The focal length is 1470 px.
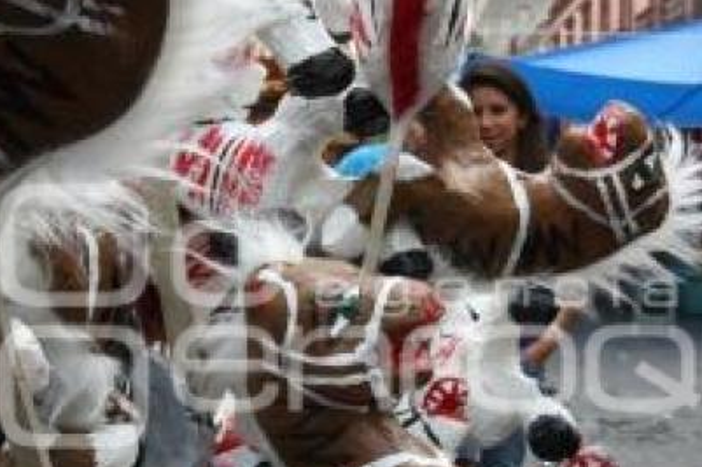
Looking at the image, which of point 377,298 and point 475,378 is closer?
point 377,298

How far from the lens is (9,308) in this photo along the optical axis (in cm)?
139

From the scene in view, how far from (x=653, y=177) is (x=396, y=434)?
0.60 m

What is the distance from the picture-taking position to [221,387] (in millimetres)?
1498

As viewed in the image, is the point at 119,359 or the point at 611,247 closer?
the point at 119,359

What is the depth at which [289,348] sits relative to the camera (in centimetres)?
140

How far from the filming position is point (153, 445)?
1.58 metres

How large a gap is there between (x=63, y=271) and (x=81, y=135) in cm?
33

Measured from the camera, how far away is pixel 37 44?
1.11 metres

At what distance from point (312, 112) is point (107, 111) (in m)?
0.73

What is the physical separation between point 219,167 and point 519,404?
51 cm

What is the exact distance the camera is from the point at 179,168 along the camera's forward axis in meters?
1.73

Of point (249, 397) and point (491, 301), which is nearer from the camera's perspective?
point (249, 397)

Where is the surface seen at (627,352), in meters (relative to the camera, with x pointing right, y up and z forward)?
(1.65, -0.71, 8.72)

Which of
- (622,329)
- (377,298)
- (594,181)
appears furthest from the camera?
(622,329)

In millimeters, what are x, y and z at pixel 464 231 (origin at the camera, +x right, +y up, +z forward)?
(147, 2, 1900)

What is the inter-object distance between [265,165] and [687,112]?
21.1 ft

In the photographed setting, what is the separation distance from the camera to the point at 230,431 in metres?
1.64

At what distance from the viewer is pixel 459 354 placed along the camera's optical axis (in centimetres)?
195

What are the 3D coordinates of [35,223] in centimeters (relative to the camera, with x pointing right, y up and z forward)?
(-27, 1, 128)

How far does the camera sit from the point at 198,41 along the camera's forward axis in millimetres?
1130

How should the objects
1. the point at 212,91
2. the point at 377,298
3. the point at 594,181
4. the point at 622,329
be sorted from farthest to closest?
1. the point at 622,329
2. the point at 594,181
3. the point at 377,298
4. the point at 212,91

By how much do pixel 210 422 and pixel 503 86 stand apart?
1377 mm
